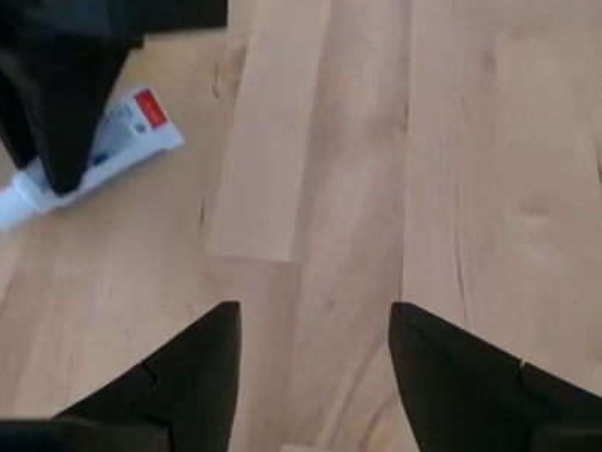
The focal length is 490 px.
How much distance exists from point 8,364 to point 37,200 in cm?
7.7

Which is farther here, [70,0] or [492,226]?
[492,226]

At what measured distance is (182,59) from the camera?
281 millimetres

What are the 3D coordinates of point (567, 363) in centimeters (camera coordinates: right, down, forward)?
(11.2, 5.8, 21.0)

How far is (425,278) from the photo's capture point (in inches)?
8.88

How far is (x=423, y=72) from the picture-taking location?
0.899 ft

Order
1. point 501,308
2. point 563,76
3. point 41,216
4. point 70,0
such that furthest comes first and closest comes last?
point 563,76 > point 41,216 > point 501,308 > point 70,0

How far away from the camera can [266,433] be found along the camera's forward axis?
199 millimetres

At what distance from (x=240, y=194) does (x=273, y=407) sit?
102 mm

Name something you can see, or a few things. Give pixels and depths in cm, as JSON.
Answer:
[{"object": "small white toothpaste tube", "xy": [122, 137], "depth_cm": 23.6}]

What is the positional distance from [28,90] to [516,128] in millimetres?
228

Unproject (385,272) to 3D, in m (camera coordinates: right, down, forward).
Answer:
(0.039, 0.021, 0.227)

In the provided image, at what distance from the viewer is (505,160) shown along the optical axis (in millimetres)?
251

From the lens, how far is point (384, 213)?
239mm

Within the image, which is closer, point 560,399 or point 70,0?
point 560,399

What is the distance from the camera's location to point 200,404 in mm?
71

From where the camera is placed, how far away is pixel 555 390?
66 millimetres

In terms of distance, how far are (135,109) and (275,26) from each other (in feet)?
0.34
